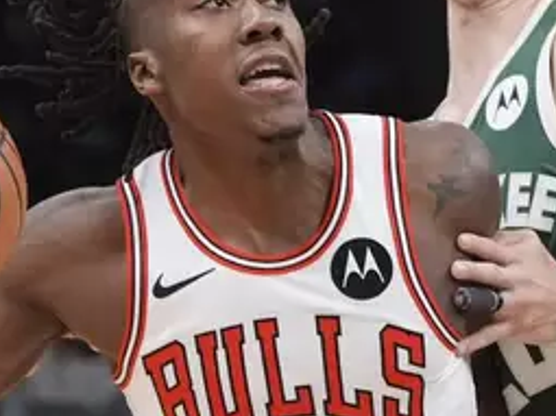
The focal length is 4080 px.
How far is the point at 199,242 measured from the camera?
21.6ft

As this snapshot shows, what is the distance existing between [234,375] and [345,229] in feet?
1.05

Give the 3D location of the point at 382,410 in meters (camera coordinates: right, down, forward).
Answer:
(0.16, 0.32, 6.42)

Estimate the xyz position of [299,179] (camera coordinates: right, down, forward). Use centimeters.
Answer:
(4, -5, 668)

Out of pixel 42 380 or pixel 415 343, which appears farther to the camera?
pixel 42 380

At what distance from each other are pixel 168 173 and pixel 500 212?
0.56 m

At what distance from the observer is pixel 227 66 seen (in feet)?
21.4

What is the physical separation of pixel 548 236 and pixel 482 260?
53 centimetres

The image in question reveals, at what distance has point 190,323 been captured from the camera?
6474 mm

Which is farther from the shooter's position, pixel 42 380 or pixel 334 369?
pixel 42 380

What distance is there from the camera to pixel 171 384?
21.3ft

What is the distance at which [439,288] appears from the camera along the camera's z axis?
6.53 m

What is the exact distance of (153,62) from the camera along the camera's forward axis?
22.3 feet

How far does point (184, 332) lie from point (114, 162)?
59.7 ft

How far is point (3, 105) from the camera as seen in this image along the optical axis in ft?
84.2

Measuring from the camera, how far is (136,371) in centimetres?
658

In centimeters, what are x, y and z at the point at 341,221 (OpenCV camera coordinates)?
(10, 2, 657)

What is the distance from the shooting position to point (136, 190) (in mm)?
6809

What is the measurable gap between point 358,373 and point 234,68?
0.54 m

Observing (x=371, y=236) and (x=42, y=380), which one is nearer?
(x=371, y=236)

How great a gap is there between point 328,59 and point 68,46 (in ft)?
63.8
